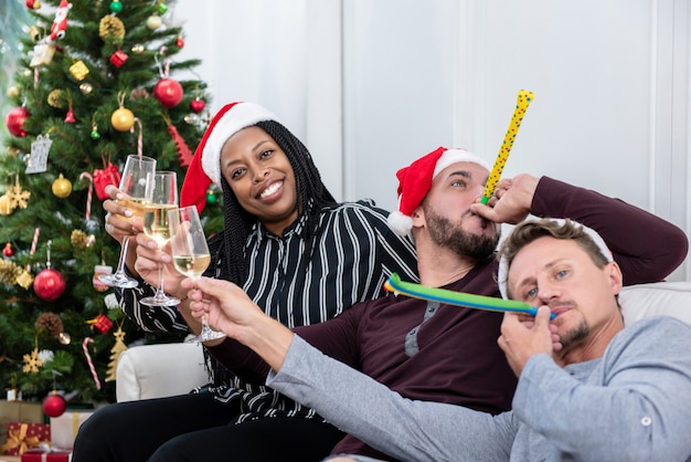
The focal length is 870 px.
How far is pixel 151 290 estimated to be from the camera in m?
2.27

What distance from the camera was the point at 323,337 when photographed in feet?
6.79

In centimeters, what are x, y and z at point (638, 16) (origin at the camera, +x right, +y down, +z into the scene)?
(75, -55, 222)

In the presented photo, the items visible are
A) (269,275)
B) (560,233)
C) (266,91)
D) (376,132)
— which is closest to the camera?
(560,233)

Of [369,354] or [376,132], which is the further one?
[376,132]

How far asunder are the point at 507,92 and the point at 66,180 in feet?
5.99

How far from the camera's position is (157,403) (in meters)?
2.29

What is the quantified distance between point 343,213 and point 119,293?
668mm

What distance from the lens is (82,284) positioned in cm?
352

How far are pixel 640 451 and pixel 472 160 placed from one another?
1.06m

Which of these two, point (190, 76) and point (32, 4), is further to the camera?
point (190, 76)

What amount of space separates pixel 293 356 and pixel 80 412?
7.45 ft

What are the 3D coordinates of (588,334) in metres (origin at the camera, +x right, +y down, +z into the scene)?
(0.41, 0.18, 1.48)

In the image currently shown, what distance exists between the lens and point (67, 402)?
3.67m

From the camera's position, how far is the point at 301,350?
61.1 inches

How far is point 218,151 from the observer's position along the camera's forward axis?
2520 mm

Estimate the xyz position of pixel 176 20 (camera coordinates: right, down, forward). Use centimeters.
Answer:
(-76, -94, 387)

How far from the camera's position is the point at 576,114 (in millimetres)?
2395

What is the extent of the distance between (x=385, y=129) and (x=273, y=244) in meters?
1.11

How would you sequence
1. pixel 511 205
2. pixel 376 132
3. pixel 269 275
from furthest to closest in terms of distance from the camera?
pixel 376 132 > pixel 269 275 > pixel 511 205

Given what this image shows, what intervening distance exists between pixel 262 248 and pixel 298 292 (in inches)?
9.8

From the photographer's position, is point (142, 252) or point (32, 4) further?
point (32, 4)

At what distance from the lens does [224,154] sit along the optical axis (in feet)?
8.28
